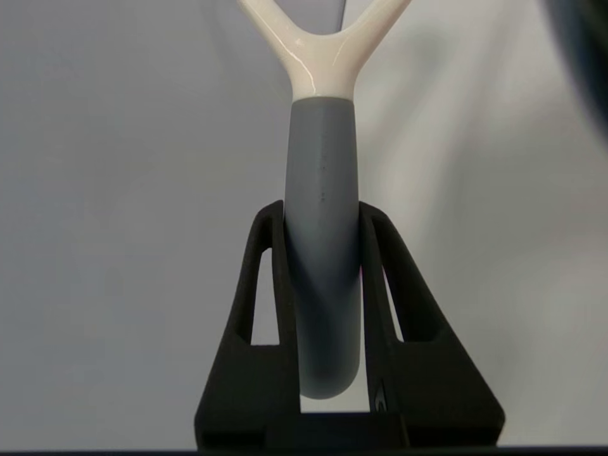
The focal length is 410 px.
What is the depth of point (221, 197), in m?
0.230
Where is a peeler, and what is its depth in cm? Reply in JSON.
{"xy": [322, 152], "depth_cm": 11.4}
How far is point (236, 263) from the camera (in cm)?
23.2
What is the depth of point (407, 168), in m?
0.207
